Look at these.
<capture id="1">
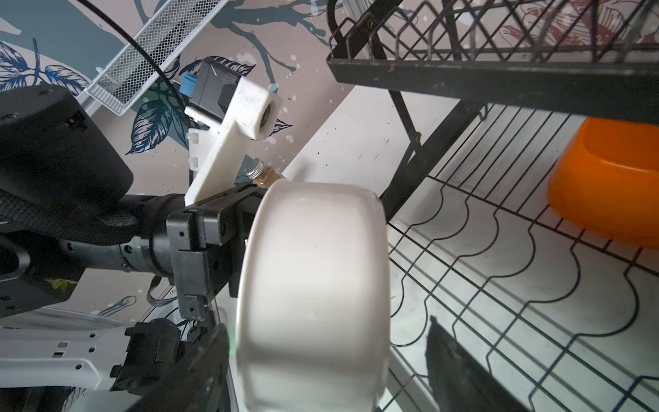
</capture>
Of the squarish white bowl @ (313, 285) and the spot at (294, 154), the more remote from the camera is the spot at (294, 154).
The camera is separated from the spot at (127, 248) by 16.3 centimeters.
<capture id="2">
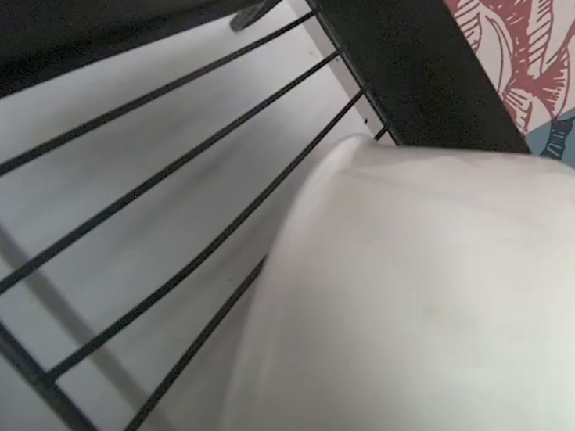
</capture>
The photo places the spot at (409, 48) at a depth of 18.5 centimeters.
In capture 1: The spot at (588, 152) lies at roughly 18.7 centimeters from the camera.
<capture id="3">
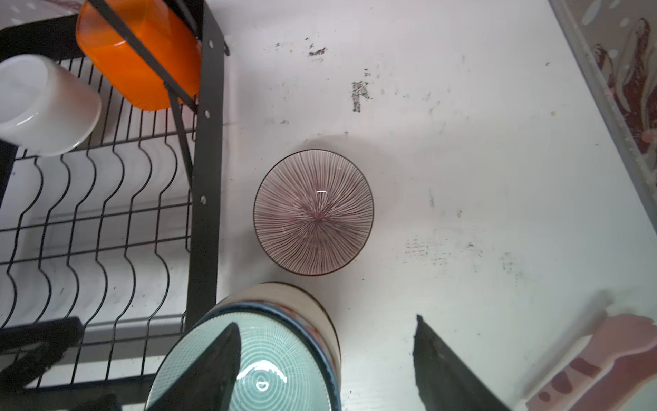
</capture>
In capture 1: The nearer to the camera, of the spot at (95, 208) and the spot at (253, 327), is the spot at (253, 327).
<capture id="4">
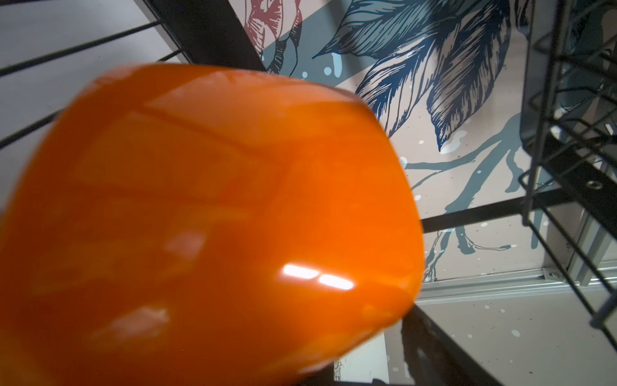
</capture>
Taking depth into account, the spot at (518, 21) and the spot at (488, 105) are 9.3 centimeters apart.
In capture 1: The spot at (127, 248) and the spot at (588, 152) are 36.0 centimeters apart.
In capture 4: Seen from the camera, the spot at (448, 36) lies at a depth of 26.5 centimeters.
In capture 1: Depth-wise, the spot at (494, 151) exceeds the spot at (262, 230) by 21.9 centimeters.
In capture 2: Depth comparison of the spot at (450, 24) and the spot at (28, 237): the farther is the spot at (450, 24).
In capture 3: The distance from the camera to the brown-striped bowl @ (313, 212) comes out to 26.4 centimeters.
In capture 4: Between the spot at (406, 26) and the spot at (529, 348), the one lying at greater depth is the spot at (529, 348).
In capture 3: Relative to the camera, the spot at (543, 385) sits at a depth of 21.4 centimeters.
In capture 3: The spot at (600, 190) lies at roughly 25.8 centimeters from the camera.
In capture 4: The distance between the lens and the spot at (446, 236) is 48.7 centimeters.
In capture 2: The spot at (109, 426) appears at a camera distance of 14.3 centimeters.
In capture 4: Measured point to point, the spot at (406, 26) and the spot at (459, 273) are 55.9 centimeters apart.
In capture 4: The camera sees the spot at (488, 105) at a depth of 31.0 centimeters.
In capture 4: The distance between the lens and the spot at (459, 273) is 55.8 centimeters.
